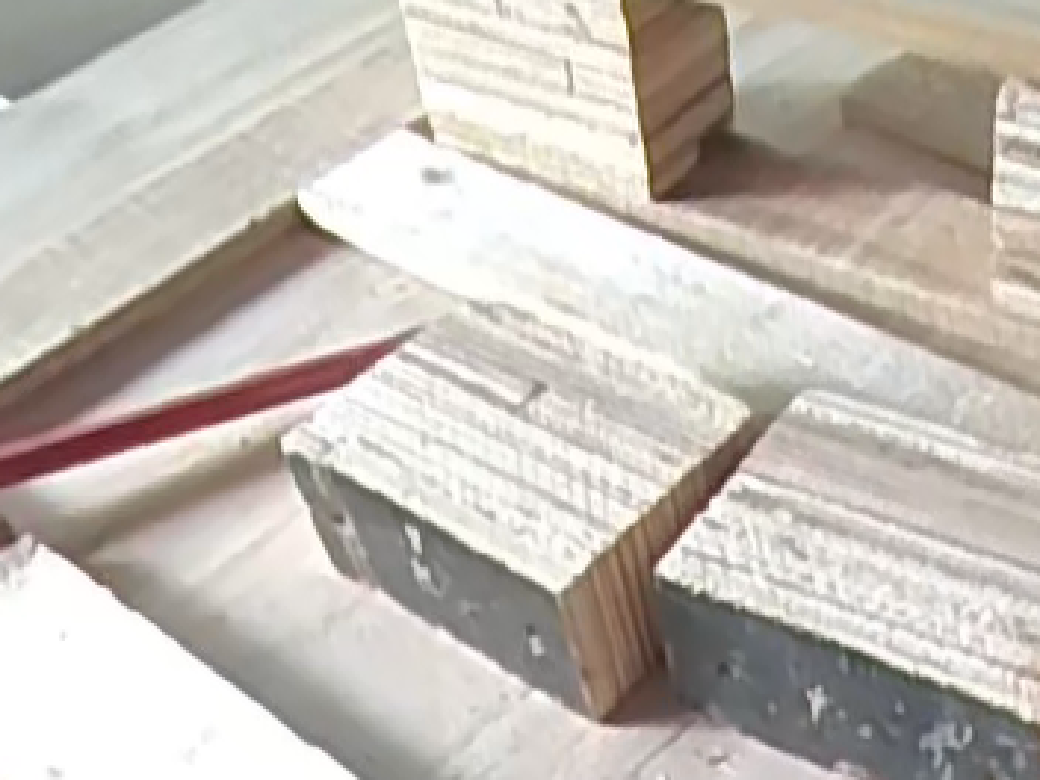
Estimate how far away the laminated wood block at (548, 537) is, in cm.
52.5
